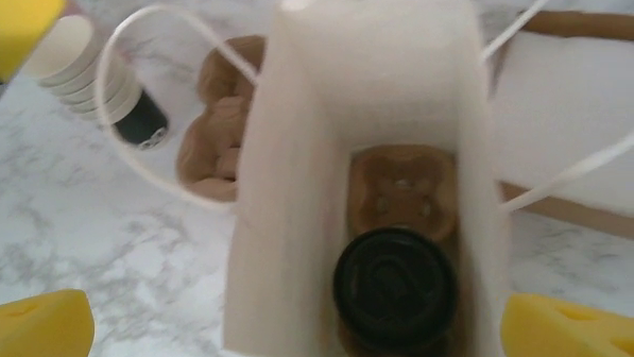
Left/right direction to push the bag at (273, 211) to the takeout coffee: right.
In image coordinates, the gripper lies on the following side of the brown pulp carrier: left.
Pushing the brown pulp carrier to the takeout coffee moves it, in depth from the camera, closer
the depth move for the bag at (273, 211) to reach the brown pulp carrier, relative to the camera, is farther
